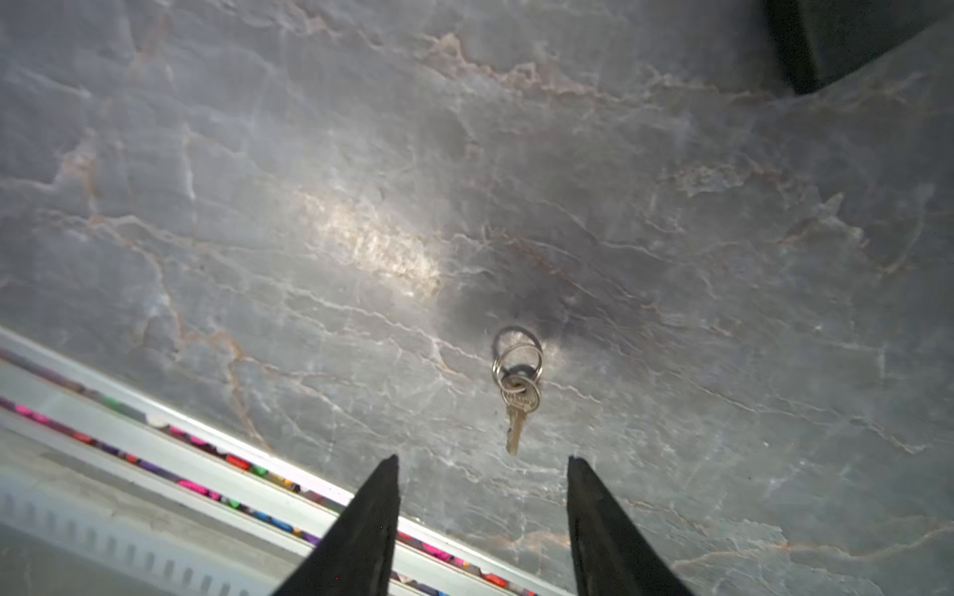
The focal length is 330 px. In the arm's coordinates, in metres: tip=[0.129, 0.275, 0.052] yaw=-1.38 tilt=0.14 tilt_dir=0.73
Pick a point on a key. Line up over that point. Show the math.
Key: pixel (521, 394)
Spot straight below the gripper: (485, 381)
Gap right in the picture ≈ 0.014 m
Gap up in the picture ≈ -0.005 m
Picture right, in the arm's axes = (cos(yaw), sin(yaw)) = (cos(-1.38), sin(-1.38)) = (0.190, -0.982)
Picture up, in the arm's axes = (-sin(yaw), cos(yaw)) = (0.982, 0.190)
Move = gap right · picture right + gap up · picture up = 0.014 · (0.190, -0.982) + (-0.005) · (0.982, 0.190) = (-0.002, -0.015) m
Goal = tip + move = (0.129, 0.275) + (-0.002, -0.015) = (0.127, 0.260) m
Distance to move = √((-0.002)² + (-0.015)²) = 0.015 m
Already lined up (within 0.02 m)? 0.015 < 0.02, so yes
